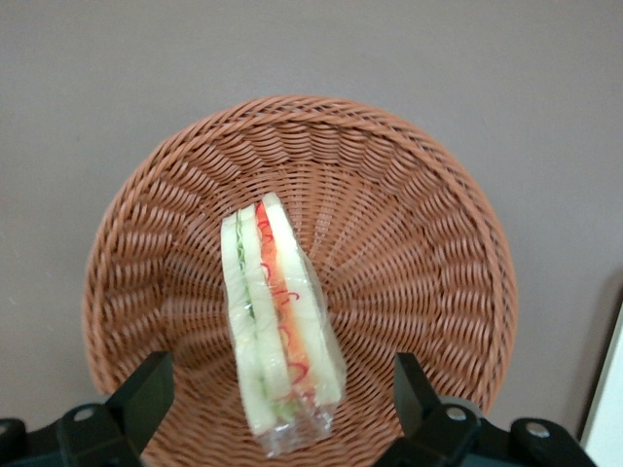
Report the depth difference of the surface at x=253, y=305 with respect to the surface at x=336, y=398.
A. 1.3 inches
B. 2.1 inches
A.
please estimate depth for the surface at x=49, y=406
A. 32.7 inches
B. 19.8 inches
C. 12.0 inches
C.
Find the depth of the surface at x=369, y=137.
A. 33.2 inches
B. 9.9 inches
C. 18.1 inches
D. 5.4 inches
B.
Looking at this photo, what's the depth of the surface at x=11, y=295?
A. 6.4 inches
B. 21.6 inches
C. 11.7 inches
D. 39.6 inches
C.
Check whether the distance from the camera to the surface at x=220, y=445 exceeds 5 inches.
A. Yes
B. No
A.
